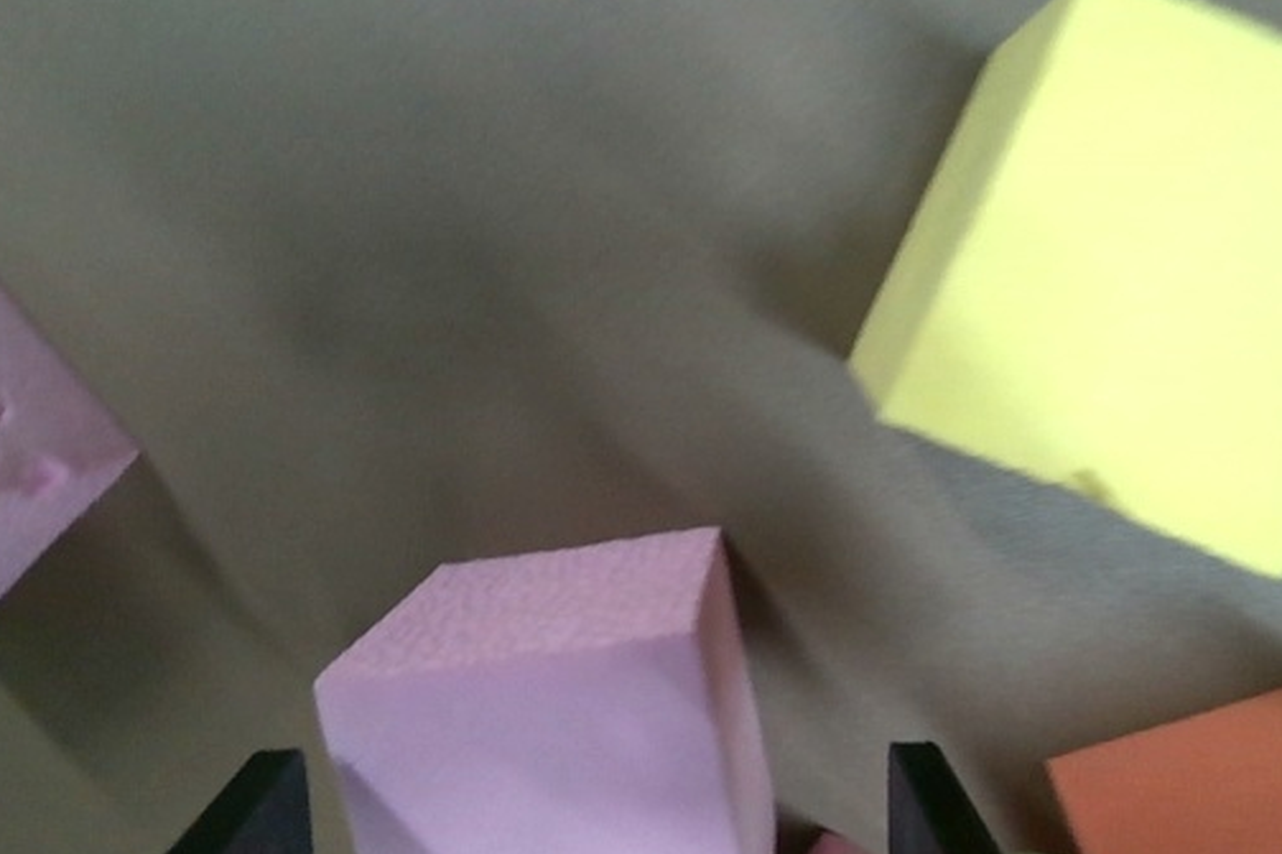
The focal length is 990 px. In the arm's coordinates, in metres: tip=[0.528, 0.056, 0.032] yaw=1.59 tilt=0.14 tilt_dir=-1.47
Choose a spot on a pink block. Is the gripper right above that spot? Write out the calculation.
Pink block: at (574, 763)
Where the gripper would land: (601, 758)
Error right in the picture ≈ 0.002 m
Error up in the picture ≈ 0.013 m
Picture right, in the arm's axes = (cos(yaw), sin(yaw)) = (cos(1.59), sin(1.59)) = (-0.019, 1.000)
Picture up, in the arm's axes = (-sin(yaw), cos(yaw)) = (-1.000, -0.019)
Move = error right × picture right + error up × picture up = 0.002 × (-0.019, 1.000) + 0.013 × (-1.000, -0.019) = (-0.013, 0.002) m
Goal = tip + move = (0.528, 0.056) + (-0.013, 0.002) = (0.515, 0.058) m
Distance to move = √((-0.013)² + 0.002²) = 0.013 m
Lined up (within 0.02 m)? 0.013 < 0.02, so yes
